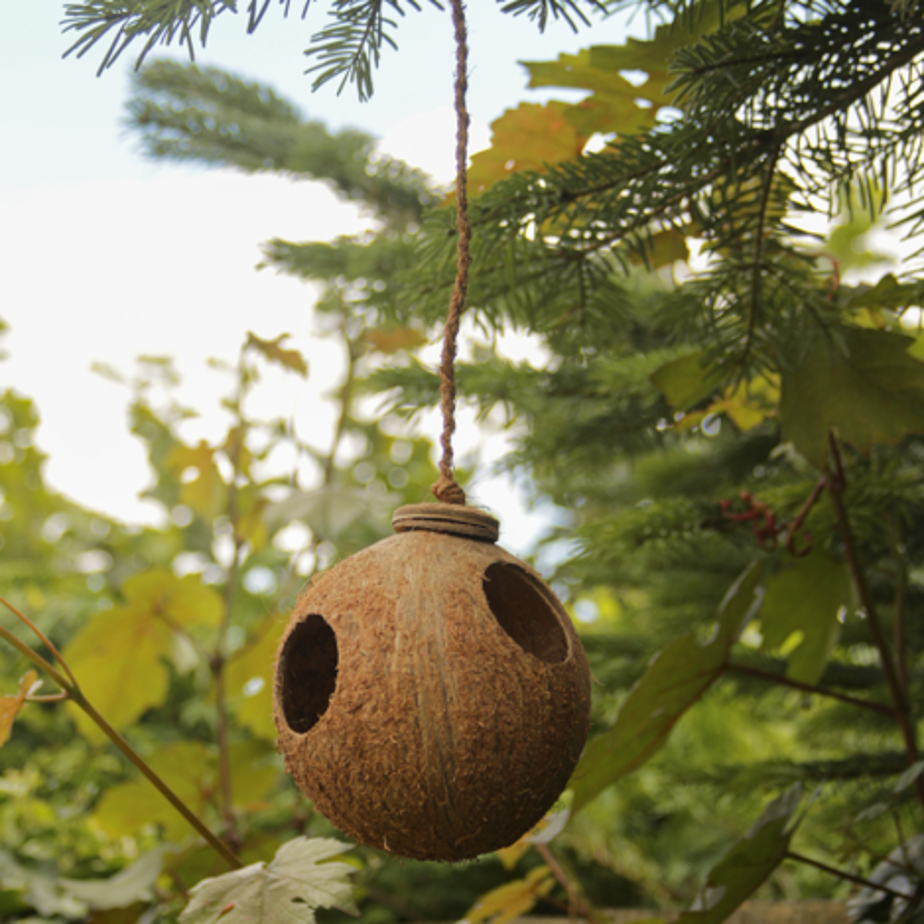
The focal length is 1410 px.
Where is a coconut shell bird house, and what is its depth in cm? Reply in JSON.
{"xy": [432, 692], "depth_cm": 49.4}
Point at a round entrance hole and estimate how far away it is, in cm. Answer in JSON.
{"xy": [308, 672], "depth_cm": 58.2}
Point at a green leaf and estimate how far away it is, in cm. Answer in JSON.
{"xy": [664, 696], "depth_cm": 67.8}
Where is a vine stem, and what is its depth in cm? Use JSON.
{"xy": [887, 657], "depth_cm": 68.7}
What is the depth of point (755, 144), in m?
0.603
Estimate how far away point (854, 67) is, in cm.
58.4
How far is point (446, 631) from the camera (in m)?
0.501
